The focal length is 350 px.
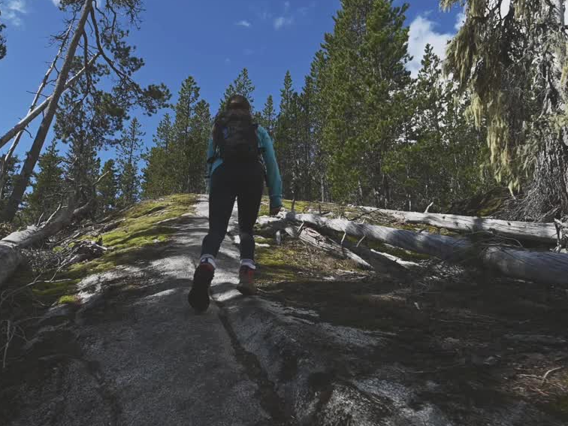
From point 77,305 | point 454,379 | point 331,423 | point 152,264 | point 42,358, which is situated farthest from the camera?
point 152,264

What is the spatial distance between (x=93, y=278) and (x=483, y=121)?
1079 cm

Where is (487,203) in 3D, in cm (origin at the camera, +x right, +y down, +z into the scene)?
(623, -26, 1178)

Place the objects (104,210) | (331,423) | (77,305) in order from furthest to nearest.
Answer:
(104,210) → (77,305) → (331,423)

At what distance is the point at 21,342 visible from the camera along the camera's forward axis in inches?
106

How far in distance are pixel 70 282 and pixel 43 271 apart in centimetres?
79

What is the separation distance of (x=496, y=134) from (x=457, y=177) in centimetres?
2084

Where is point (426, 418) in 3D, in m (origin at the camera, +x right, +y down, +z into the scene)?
(0.64, 0.94, 1.65)

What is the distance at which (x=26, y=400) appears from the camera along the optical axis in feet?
6.30

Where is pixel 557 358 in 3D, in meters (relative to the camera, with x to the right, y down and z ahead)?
(1.58, 0.86, 2.22)

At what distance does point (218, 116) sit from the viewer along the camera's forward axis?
12.0ft

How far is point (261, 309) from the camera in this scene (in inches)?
124

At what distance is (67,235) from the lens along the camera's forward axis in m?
10.1

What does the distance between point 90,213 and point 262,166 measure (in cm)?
1093

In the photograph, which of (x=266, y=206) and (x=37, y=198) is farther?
(x=37, y=198)

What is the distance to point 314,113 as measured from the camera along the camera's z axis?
123 ft

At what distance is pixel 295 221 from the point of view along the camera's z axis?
8.44 meters

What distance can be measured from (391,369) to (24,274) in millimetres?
5099

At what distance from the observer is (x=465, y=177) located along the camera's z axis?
2867 cm

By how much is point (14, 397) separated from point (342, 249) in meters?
5.58

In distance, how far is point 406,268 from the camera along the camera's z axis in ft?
17.0

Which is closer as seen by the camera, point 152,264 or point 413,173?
point 152,264

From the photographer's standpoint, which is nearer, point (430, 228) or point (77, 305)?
point (77, 305)
